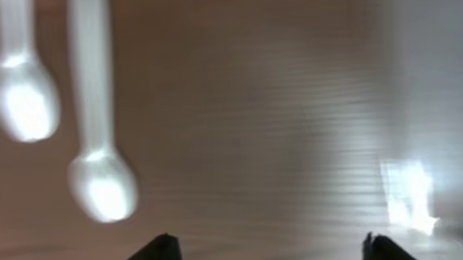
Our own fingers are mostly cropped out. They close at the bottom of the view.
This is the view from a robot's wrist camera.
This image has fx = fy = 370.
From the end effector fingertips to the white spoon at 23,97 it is 22 centimetres.
